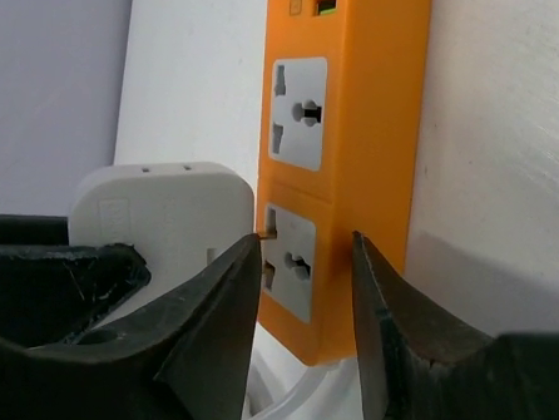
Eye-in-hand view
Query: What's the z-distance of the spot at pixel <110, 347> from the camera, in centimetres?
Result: 7.0
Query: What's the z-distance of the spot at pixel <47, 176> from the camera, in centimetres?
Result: 53.0
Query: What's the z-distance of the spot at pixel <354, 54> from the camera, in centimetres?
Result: 13.2
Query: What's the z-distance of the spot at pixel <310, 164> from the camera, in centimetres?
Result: 14.7
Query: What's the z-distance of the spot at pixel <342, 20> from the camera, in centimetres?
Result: 13.1
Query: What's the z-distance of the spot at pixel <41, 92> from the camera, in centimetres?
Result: 47.4
